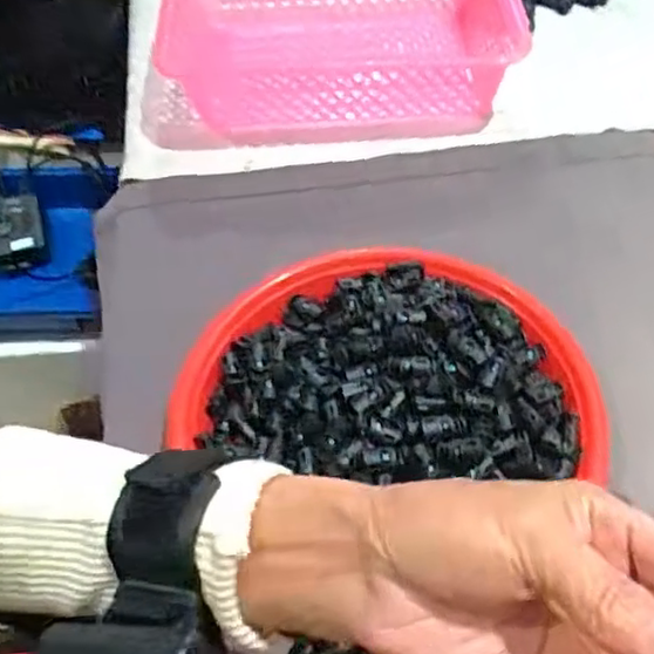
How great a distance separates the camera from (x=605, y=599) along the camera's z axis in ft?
0.671

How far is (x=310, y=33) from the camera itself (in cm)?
78.8

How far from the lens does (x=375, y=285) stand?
20.35 inches

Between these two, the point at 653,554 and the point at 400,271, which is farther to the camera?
the point at 400,271

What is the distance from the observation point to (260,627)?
27.5cm

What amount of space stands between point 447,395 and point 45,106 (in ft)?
3.122

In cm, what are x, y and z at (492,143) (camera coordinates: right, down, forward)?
(14.2, -15.7, 63.5)

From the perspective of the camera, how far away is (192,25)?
0.778 m

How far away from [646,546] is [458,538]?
0.058 metres

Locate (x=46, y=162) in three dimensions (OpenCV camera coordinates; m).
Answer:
(-0.382, -0.226, 1.050)

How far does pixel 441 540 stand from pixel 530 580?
0.028 m

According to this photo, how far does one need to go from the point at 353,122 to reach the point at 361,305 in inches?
9.07

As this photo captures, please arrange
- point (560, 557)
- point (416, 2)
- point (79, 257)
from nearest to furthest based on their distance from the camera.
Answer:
point (560, 557)
point (416, 2)
point (79, 257)

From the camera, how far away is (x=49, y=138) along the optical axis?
1.055m

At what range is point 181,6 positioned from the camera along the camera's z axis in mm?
766

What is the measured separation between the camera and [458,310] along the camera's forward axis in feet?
1.622

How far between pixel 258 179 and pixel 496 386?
279 mm

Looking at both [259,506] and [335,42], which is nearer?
[259,506]

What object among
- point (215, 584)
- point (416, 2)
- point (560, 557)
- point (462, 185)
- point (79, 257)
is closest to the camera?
point (560, 557)

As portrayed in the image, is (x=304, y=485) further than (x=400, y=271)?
No

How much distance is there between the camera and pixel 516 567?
21.8 centimetres

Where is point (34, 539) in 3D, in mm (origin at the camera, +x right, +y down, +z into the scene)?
(-110, 80, 298)

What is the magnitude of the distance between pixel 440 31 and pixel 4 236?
0.588 metres
